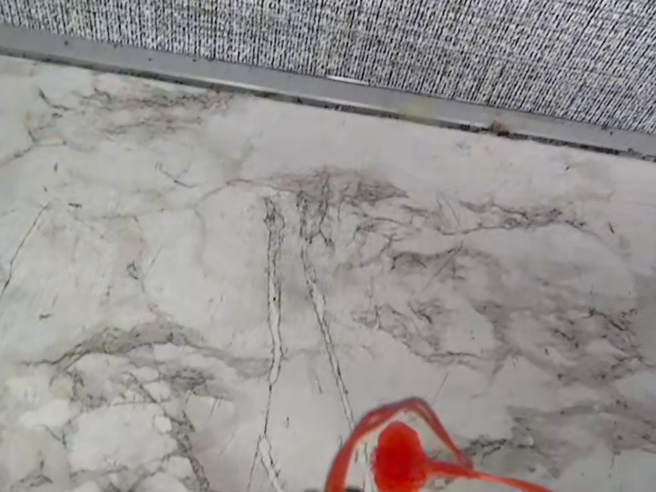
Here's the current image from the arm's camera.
<question>Guess how far the spot at pixel column 303, row 195 is from the lens. No need to be exact.</question>
<answer>Roughly 427 mm.</answer>
<question>Estimate how far from the lens the spot at pixel column 50, row 92 is. No need to be exact.</question>
<answer>Roughly 425 mm.</answer>
<question>The spot at pixel column 244, row 427 is less than 710 mm from camera, true? Reply YES or NO.</question>
<answer>YES.</answer>
<question>Work out how far the spot at pixel column 312, row 425 is from the camera's viewpoint. No need to be exact.</question>
<answer>Roughly 370 mm.</answer>
<question>how far the spot at pixel column 244, row 427 from the spot at pixel column 159, row 284
No need to be exact.</question>
<answer>Roughly 100 mm.</answer>
<question>Tell me the depth offset from the spot at pixel column 177, row 472 to the spot at pixel column 461, row 215. No need to be exact.</question>
<answer>Roughly 91 mm.</answer>
